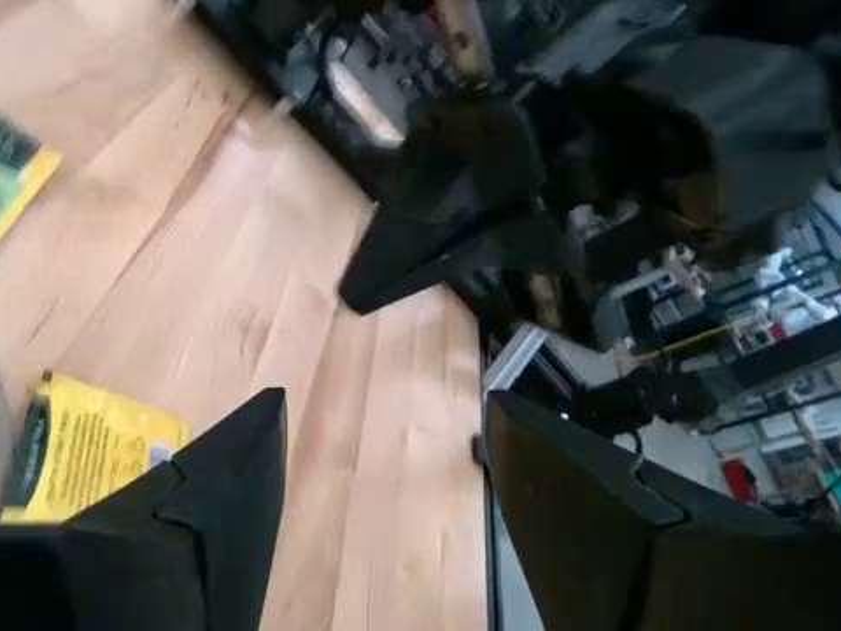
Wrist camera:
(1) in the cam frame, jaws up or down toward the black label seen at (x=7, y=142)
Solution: Up from the camera's view.
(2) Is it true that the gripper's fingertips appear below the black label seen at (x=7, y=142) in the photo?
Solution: Yes.
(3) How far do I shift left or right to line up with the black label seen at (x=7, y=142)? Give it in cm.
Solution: 16.7 centimetres to the left, more or less.
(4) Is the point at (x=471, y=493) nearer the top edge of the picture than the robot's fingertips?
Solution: No.
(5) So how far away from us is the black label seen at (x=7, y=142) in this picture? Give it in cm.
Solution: Roughly 26.6 centimetres.
